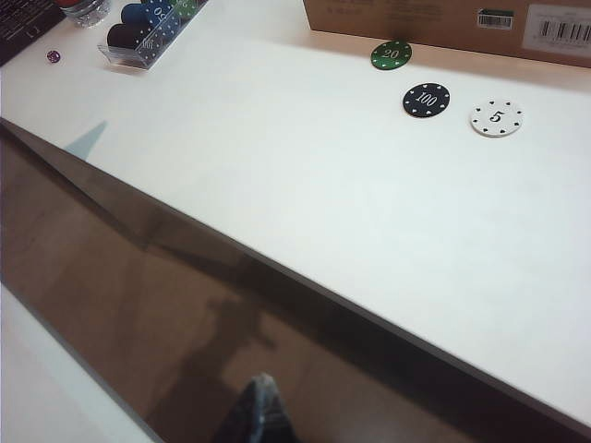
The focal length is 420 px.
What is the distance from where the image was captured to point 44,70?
586 millimetres

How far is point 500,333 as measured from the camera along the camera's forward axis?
25.3cm

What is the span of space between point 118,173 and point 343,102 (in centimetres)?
23.5

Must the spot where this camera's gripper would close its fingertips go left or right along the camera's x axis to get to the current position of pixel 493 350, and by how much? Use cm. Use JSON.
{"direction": "right", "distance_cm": 12.3}

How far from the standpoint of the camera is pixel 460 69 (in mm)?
373

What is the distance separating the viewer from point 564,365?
23.5cm

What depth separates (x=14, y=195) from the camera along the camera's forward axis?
5.206 ft

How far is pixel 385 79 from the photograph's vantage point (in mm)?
392

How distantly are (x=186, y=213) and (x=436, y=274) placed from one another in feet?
0.71

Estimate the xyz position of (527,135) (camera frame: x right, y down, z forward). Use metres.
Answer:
(0.172, -0.064, 0.320)

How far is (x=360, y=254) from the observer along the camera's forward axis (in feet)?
1.00

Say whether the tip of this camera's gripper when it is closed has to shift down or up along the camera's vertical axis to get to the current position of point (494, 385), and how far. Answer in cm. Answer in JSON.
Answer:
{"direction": "down", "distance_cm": 5.9}

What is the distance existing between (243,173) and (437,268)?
0.19m

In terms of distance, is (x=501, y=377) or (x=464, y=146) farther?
(x=464, y=146)

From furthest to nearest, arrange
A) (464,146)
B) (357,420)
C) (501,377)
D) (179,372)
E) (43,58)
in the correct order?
(179,372)
(357,420)
(43,58)
(464,146)
(501,377)

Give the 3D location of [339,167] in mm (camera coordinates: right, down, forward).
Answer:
(32, -44, 353)

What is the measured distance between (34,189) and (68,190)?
173 millimetres

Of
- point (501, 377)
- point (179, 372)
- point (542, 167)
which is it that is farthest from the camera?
point (179, 372)

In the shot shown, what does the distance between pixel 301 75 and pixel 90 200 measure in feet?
4.10

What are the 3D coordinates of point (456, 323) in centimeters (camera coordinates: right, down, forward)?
(9.7, 6.4, 26.3)

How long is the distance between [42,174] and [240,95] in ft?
4.86

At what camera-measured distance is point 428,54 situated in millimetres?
393

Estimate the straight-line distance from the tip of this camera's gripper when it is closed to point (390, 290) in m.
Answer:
0.20

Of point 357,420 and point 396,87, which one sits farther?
point 357,420

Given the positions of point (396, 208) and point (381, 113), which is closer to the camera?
point (396, 208)

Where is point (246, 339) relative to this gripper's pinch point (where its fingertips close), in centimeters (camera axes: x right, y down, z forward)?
(-12.3, 25.1, 92.1)

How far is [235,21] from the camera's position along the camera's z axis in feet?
1.69
